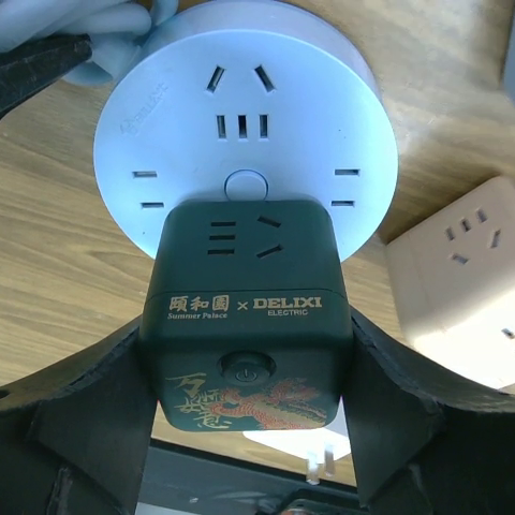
**Question:** For the beige cube adapter at x=491, y=303 to stay on its side of the gripper but get farther away, must it move left or right in the camera's view?
**Answer:** Right.

**Question:** After rotating the picture half a turn, is the dark green cube adapter at x=246, y=329 on the right or left of the beige cube adapter at x=491, y=303?
**Answer:** Right.

**Question:** Sliding a ruler held flat across the picture from its top edge downward, which of the round white socket hub at x=248, y=101 or the dark green cube adapter at x=246, y=329 does the ruler reach first?
**Answer:** The round white socket hub.

**Question:** If the photo were a map with north at the top, would the round white socket hub at x=248, y=101 be south of the beige cube adapter at x=491, y=303?
**Answer:** No.

